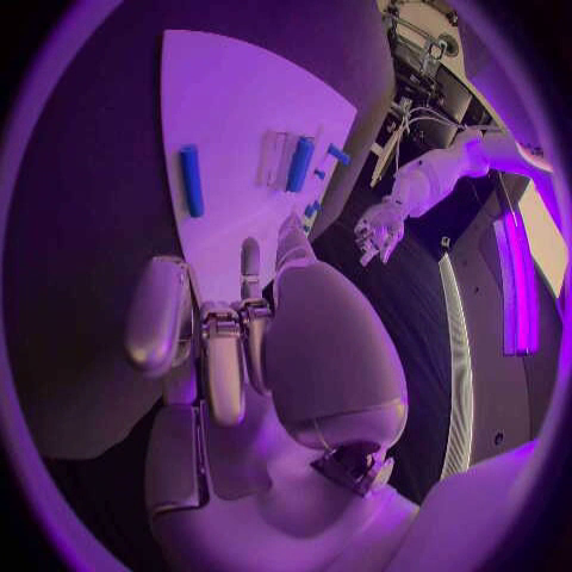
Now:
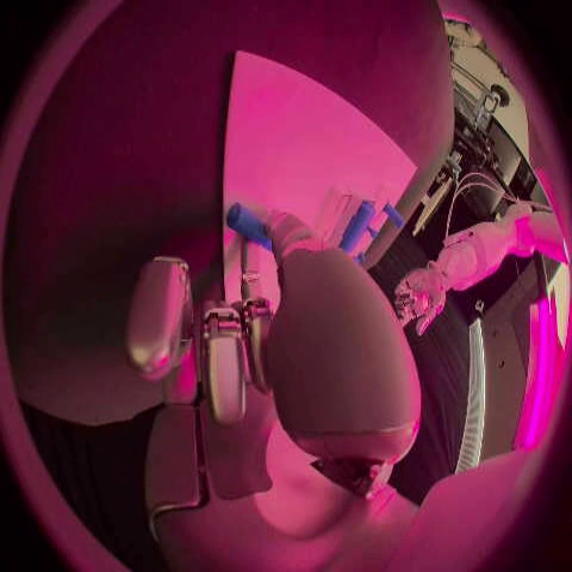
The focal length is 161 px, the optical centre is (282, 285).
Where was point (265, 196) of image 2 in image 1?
[202, 142]
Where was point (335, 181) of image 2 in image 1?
[269, 122]
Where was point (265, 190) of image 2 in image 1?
[201, 136]
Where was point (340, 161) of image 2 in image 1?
[270, 103]
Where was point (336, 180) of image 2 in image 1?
[270, 121]
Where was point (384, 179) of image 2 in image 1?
[322, 119]
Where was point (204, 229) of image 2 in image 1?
[151, 182]
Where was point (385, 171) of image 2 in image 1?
[322, 111]
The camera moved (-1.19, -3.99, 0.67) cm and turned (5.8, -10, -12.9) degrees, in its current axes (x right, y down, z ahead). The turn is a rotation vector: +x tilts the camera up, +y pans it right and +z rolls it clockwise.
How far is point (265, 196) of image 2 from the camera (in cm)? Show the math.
In image 1: (202, 142)
Lens distortion: too large to triangulate
Depth ~ 11.5 cm
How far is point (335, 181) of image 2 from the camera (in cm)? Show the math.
In image 1: (269, 122)
Lens distortion: too large to triangulate
Depth ~ 14.8 cm
